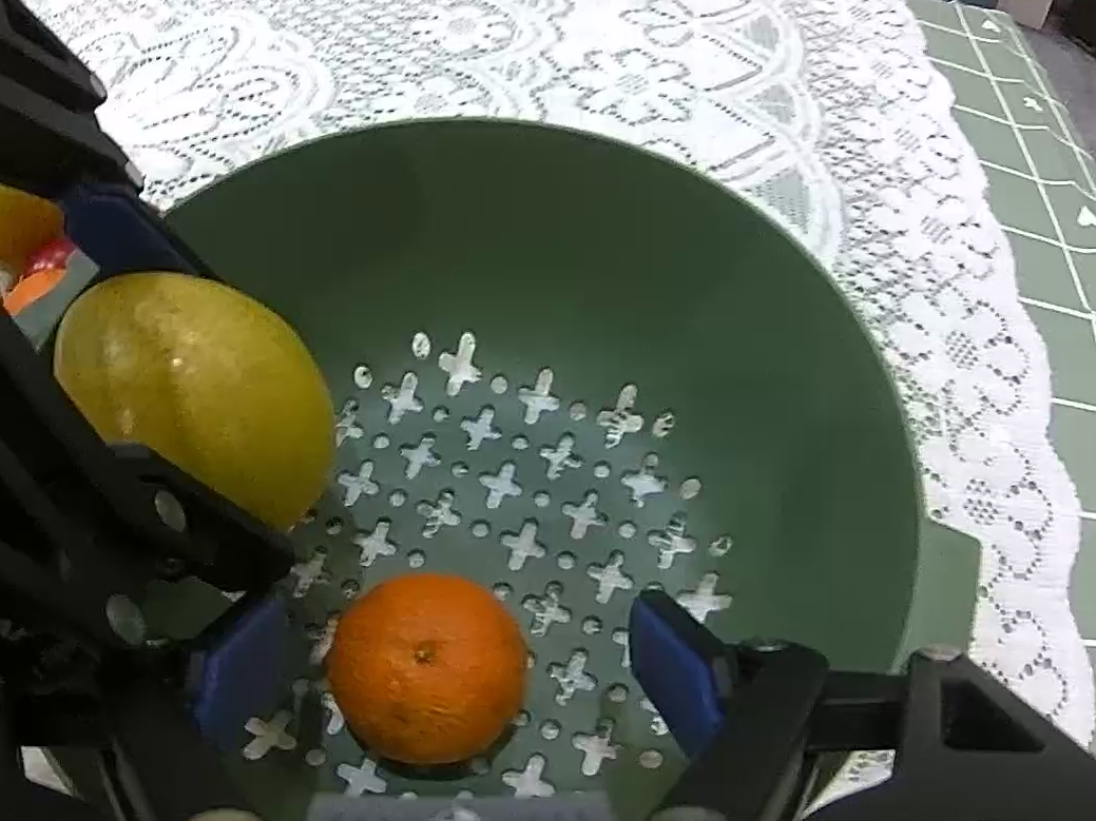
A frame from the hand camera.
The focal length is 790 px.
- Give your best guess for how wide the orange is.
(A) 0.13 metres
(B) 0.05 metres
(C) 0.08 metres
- B
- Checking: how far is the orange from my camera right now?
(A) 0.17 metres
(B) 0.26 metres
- A
